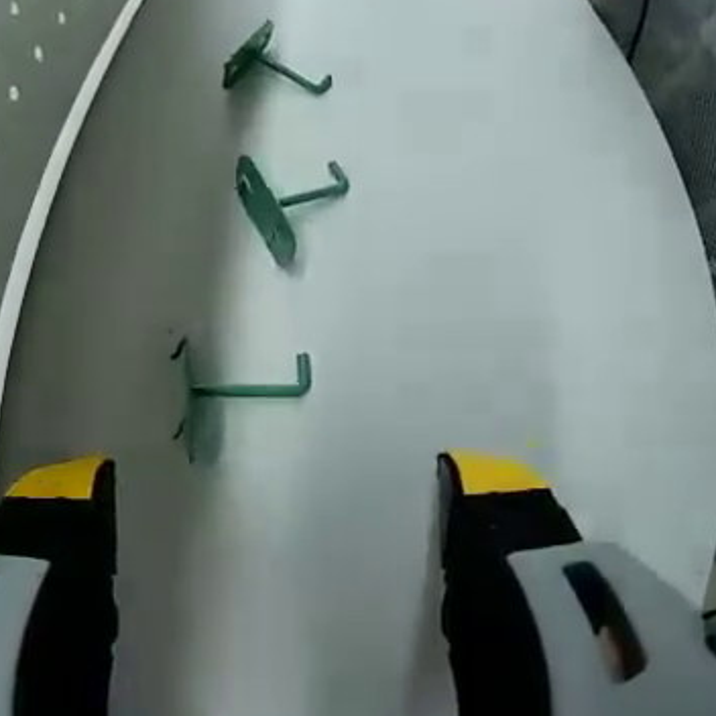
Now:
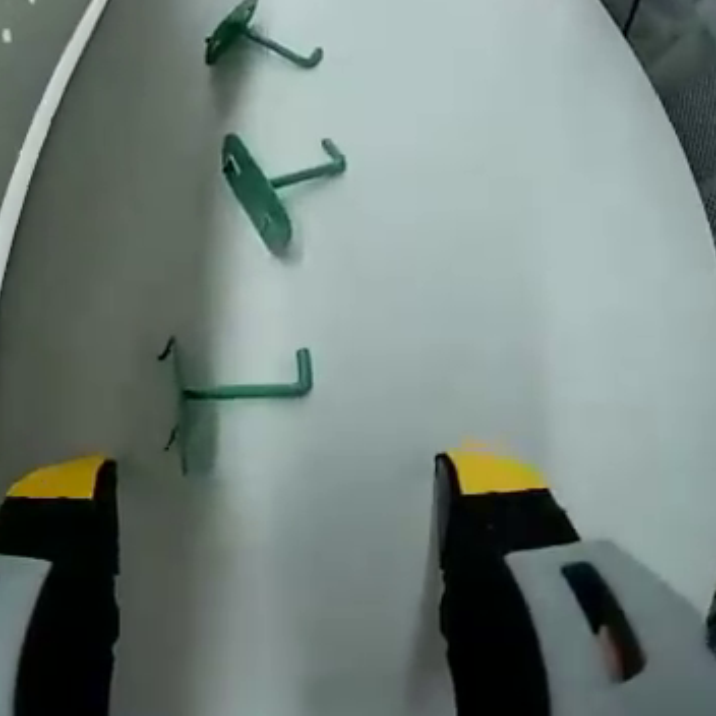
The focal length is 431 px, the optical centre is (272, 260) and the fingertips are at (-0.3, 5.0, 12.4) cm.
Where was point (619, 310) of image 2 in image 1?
[614, 325]
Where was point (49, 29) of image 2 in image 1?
[77, 50]
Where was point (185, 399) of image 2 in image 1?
[194, 395]
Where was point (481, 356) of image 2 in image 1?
[474, 366]
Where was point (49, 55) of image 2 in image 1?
[75, 74]
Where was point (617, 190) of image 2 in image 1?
[613, 210]
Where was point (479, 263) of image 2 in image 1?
[473, 278]
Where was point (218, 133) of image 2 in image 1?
[233, 154]
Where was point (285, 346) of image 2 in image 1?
[287, 350]
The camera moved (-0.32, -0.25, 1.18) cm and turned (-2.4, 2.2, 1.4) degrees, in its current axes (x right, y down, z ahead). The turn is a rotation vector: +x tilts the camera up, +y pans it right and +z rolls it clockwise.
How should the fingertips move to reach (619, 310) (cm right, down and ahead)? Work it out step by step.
Match in image 1: (614, 325)
Lens distortion: too large to triangulate
Depth ≈ 13.4 cm
Right of the camera ≈ 14.3 cm
Down from the camera ≈ 2.0 cm
From the fingertips = (right, down, depth) - fingertips = (14.3, 2.0, 13.4) - (-0.3, 5.0, 12.4) = (14.6, -3.0, 1.0) cm
Would the fingertips close on that exact spot? no
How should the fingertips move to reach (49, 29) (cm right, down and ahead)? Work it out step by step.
Match in image 1: (77, 50)
Lens distortion: too large to triangulate
Depth ≈ 15.9 cm
Right of the camera ≈ -10.3 cm
Down from the camera ≈ -10.7 cm
From the fingertips = (right, down, depth) - fingertips = (-10.3, -10.7, 15.9) - (-0.3, 5.0, 12.4) = (-10.0, -15.7, 3.5) cm
Would the fingertips close on that exact spot? no
